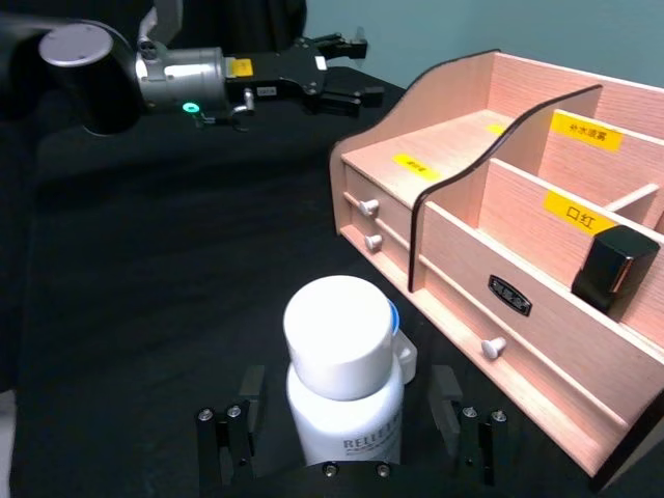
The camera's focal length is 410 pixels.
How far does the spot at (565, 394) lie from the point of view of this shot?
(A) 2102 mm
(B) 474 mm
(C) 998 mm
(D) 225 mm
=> (D) 225 mm
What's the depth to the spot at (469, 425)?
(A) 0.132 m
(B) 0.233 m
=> (A) 0.132 m
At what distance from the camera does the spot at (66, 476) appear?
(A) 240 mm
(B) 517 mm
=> (A) 240 mm
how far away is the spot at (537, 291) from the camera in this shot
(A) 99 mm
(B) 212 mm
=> (B) 212 mm
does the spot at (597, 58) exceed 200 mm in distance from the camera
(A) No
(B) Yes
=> (B) Yes
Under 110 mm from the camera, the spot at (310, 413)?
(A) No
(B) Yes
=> (A) No
